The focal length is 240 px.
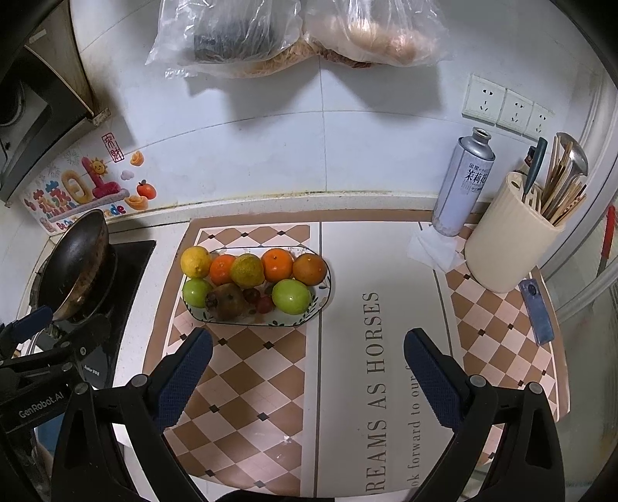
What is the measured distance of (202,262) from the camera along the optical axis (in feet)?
1.278

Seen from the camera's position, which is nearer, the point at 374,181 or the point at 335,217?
the point at 374,181

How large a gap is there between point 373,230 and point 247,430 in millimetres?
442

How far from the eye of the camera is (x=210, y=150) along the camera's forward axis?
407mm

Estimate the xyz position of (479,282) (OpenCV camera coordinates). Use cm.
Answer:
(34.4, 4.0, 38.3)

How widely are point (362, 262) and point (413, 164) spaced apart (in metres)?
0.229

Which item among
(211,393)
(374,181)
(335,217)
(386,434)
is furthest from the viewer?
(335,217)

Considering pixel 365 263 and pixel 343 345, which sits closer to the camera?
pixel 343 345

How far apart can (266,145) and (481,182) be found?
407 mm

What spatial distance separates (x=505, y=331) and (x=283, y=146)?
55.4cm

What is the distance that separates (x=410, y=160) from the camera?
414 mm

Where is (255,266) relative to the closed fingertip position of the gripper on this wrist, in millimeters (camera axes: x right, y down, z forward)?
(-80, -30, 231)

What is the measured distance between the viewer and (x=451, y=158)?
1.293ft

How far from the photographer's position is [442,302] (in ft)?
1.241

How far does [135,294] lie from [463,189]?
0.722m

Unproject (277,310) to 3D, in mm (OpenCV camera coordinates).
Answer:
(-49, 80, 389)

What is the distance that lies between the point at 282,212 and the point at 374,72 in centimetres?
35.7

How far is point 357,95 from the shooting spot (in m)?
0.315

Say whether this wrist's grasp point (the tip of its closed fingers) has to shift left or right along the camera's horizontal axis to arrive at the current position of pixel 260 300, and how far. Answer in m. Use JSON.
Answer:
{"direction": "left", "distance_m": 0.078}

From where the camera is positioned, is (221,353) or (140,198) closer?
(221,353)

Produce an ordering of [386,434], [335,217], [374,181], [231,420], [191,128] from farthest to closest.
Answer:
1. [335,217]
2. [374,181]
3. [191,128]
4. [231,420]
5. [386,434]

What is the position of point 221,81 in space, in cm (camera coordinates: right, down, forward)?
(-14.1, -29.7, 28.9)

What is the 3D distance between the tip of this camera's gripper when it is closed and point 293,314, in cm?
24.5

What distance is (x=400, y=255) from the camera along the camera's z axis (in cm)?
44.3

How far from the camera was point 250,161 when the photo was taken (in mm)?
435

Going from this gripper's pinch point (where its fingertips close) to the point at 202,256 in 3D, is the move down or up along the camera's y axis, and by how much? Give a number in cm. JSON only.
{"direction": "up", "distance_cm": 4.7}

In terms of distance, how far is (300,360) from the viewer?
35.0 cm
